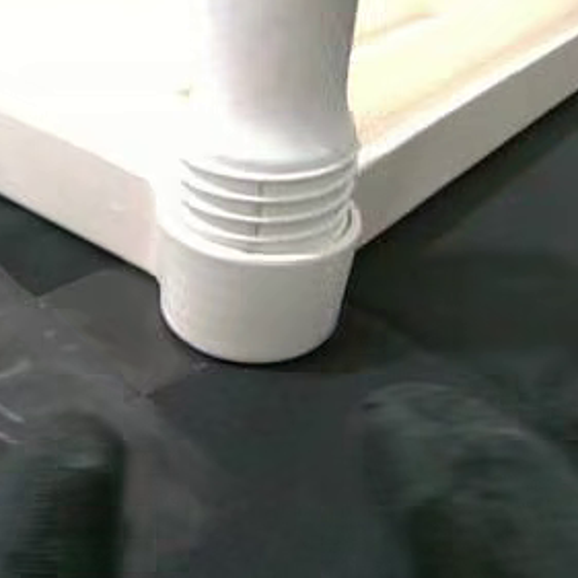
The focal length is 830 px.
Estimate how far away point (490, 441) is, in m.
0.079
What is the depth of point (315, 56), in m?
0.183
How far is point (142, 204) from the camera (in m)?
0.246
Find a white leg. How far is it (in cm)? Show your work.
Position in the image: (260, 217)
Endpoints: (184, 157), (357, 159)
Size in the image = sqrt((357 - 184)^2 + (159 - 157)^2) = 173 px
Actual size: about 4.3 cm
Distance from the camera = focal length * actual size / size in the image = 830 * 4.3 / 173 = 20.6 cm
